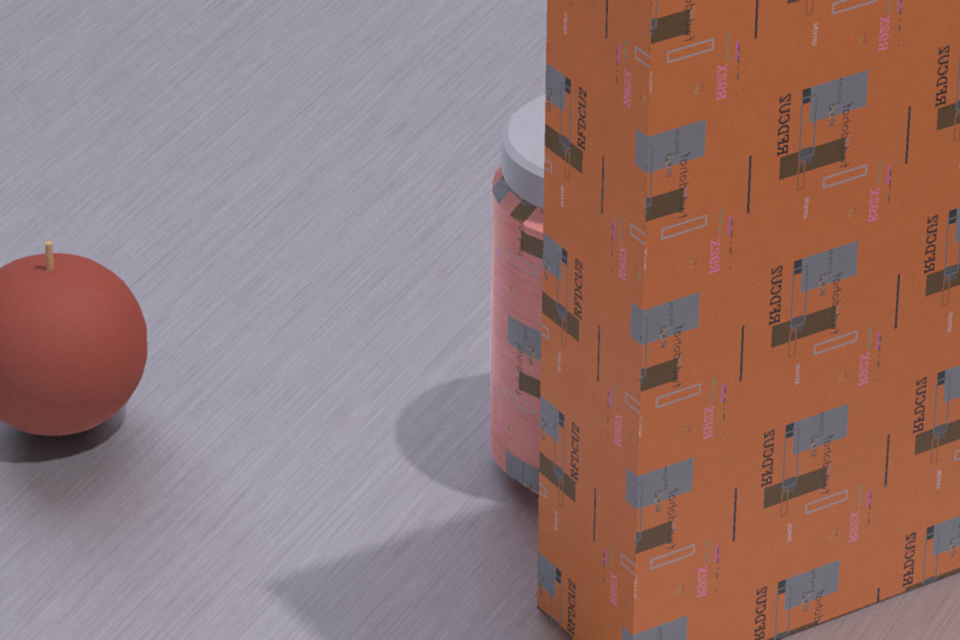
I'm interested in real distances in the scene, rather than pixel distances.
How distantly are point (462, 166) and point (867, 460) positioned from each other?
32.1 cm

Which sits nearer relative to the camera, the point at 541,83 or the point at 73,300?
the point at 73,300

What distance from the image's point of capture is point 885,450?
1397mm

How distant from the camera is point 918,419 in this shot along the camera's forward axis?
4.588ft

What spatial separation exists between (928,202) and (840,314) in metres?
0.043

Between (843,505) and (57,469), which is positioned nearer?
(843,505)

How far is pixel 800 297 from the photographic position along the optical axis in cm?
134.5

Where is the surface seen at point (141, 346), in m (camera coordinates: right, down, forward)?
(-0.113, 0.009, 1.495)

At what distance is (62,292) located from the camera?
4.853ft

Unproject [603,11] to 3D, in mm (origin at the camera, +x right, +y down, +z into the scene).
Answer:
(36, -89, 1284)

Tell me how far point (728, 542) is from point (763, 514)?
0.014 m

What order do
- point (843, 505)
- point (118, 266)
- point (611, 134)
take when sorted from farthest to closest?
point (118, 266), point (843, 505), point (611, 134)

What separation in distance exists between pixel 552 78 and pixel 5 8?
0.507m

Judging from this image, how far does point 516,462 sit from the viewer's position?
1472 millimetres

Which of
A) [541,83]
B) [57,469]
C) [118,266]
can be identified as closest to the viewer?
[57,469]

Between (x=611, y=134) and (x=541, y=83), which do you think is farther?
(x=541, y=83)

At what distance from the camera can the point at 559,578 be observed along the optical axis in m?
1.403

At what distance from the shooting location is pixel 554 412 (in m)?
1.376

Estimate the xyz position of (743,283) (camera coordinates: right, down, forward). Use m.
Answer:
(0.078, -0.011, 1.329)

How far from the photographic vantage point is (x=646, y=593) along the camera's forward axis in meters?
1.367

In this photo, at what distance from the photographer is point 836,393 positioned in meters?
1.373

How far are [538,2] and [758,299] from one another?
47.0 centimetres

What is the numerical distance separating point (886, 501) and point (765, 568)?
4.7cm
